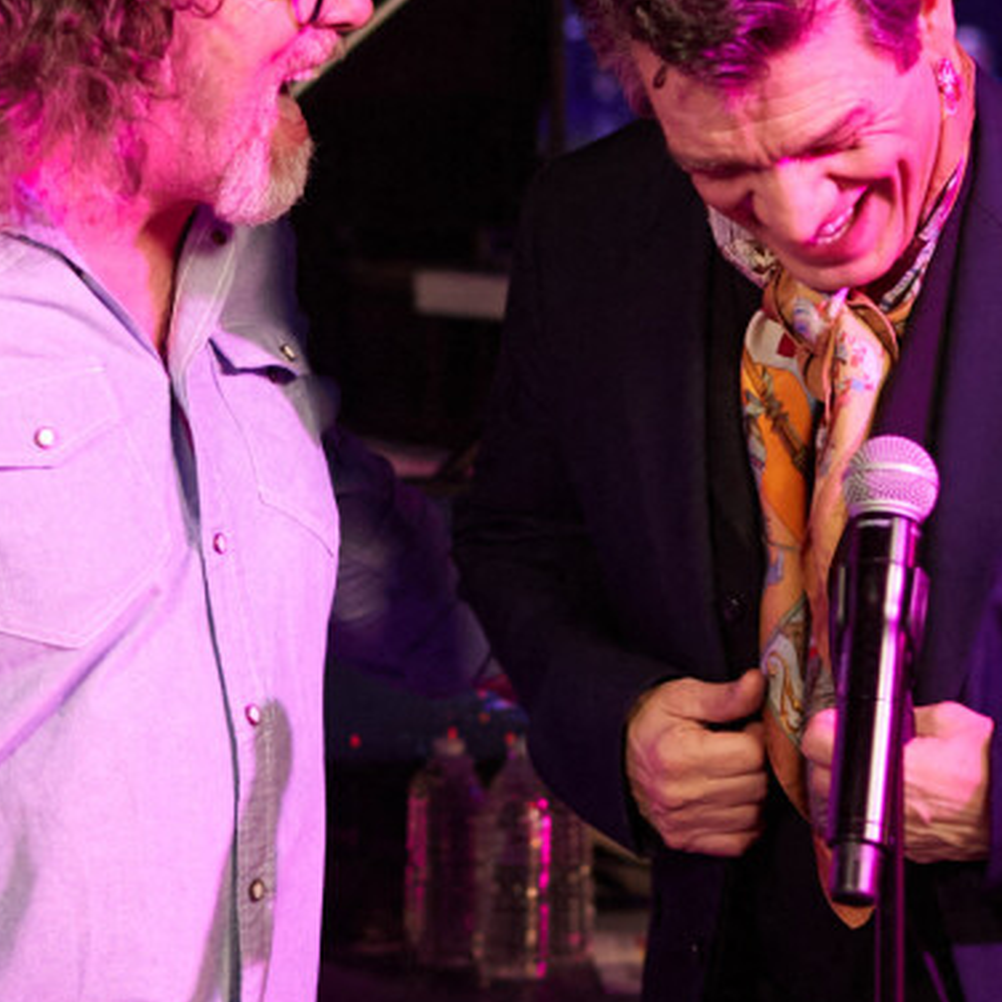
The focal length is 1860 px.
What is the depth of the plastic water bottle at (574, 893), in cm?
316.6
